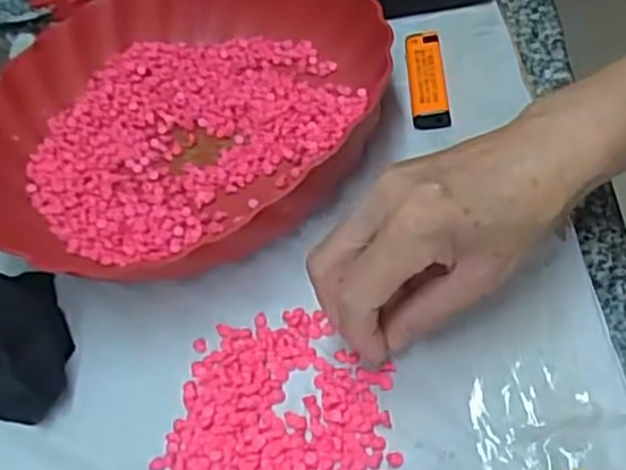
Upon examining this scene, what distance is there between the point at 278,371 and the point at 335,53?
227 mm

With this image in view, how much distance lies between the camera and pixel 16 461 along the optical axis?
0.388 metres

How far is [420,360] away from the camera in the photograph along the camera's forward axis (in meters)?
0.352

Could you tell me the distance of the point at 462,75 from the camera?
0.474 meters

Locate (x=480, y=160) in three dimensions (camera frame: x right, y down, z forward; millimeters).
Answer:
(75, -33, 319)

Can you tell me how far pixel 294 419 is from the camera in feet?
1.164

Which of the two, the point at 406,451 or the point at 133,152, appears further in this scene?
the point at 133,152

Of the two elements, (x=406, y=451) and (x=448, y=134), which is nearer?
(x=406, y=451)

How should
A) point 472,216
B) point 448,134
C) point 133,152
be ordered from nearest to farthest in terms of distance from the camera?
1. point 472,216
2. point 448,134
3. point 133,152

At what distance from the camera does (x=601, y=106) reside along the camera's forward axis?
0.322 m

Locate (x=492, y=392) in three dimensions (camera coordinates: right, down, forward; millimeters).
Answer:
(85, 74, 334)

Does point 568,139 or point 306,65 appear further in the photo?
point 306,65

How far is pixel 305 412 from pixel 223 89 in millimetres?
239

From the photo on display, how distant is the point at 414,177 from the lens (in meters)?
0.311

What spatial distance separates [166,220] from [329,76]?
0.143 metres

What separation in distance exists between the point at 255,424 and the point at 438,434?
0.086 meters

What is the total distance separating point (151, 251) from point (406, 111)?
17.3 centimetres

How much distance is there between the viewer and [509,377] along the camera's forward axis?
0.336m

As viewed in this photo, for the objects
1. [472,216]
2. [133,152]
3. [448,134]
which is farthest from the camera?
[133,152]

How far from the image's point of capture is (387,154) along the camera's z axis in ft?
1.425

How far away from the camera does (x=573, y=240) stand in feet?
1.224

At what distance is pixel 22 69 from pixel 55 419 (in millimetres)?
244

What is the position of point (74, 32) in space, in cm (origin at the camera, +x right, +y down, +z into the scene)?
(-15.1, -13.4, 53.7)
